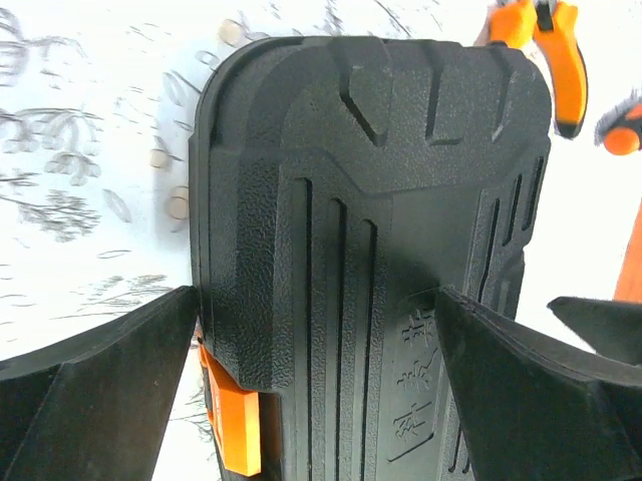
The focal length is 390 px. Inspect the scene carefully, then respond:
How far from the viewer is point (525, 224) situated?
0.166 metres

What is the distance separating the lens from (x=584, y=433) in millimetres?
65

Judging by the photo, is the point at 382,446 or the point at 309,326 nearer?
the point at 309,326

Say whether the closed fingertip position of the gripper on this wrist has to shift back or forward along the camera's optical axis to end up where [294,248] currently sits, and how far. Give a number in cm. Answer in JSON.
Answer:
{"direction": "back", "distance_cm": 4.2}

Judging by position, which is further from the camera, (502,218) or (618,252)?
(618,252)

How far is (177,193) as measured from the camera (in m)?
0.151

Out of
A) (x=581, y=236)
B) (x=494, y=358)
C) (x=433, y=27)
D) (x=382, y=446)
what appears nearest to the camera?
(x=494, y=358)

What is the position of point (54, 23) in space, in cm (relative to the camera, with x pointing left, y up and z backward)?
(8.2, 6.8, -11.7)

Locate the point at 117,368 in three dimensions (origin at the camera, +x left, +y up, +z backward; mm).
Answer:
(49, -29, -91)

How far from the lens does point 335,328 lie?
12.2 centimetres

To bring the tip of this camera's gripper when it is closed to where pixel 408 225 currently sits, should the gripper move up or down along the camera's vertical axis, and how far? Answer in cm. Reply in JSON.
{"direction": "up", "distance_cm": 2.5}

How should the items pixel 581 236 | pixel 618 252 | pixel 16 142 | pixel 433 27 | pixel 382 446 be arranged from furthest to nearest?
1. pixel 618 252
2. pixel 581 236
3. pixel 433 27
4. pixel 382 446
5. pixel 16 142

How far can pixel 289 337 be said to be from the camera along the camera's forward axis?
11.4 centimetres

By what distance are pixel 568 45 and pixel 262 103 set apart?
21.5 centimetres

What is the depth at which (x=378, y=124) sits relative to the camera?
0.364 feet

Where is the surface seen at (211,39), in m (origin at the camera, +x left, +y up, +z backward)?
(0.041, 0.075, -0.141)

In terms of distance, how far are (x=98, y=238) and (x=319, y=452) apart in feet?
0.363

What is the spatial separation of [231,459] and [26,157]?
121mm

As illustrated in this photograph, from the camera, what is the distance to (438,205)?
0.133 meters

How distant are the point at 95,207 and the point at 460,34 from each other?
19.1 centimetres

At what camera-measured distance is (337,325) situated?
122 mm

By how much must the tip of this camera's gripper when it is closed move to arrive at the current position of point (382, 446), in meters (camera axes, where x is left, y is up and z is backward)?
(-0.027, -0.061, -0.003)

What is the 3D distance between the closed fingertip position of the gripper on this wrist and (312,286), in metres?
0.037

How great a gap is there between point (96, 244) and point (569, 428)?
15.1 centimetres

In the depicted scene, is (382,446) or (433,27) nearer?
(382,446)

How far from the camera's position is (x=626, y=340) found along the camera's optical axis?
20.9cm

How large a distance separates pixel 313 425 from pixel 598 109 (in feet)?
1.015
